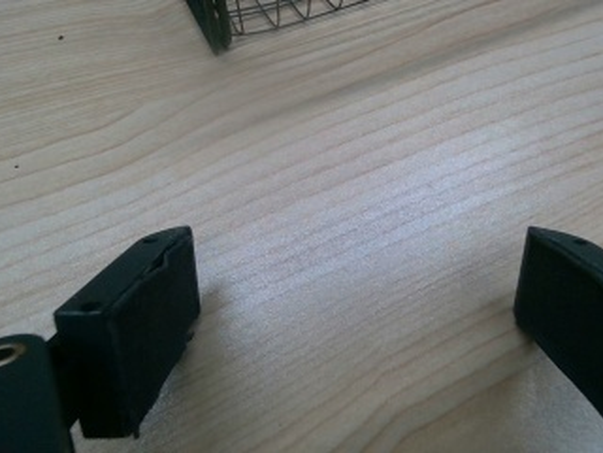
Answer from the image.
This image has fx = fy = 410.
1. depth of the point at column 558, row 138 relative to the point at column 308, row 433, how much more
1.4 inches
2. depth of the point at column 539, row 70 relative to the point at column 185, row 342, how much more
1.9 inches
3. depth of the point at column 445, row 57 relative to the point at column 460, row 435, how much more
2.2 inches
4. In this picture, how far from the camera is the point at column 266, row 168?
4.9 inches
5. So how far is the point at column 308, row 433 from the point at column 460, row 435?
1.3 inches
